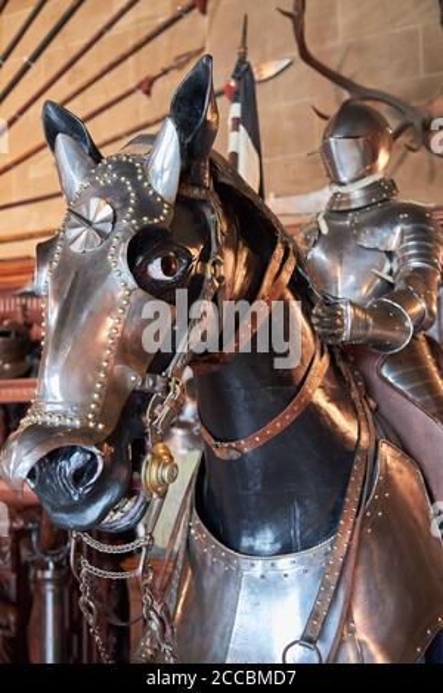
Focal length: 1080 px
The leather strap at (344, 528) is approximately 0.04 meters in width.
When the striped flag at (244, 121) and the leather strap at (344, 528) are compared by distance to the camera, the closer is the leather strap.
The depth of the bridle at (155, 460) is 1.90 meters.
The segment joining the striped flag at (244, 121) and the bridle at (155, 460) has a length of 2.66 meters.
